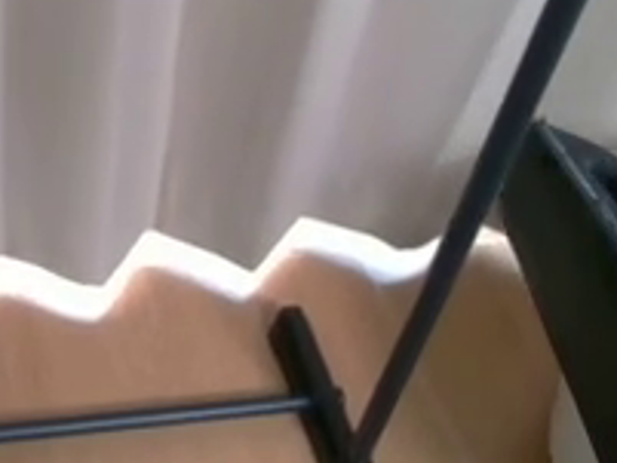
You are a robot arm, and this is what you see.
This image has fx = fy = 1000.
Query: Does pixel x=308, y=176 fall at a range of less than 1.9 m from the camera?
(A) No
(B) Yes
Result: B
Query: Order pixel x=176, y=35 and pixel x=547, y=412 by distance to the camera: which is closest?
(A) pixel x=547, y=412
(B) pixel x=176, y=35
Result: B
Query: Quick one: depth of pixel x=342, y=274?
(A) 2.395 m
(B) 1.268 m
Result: B
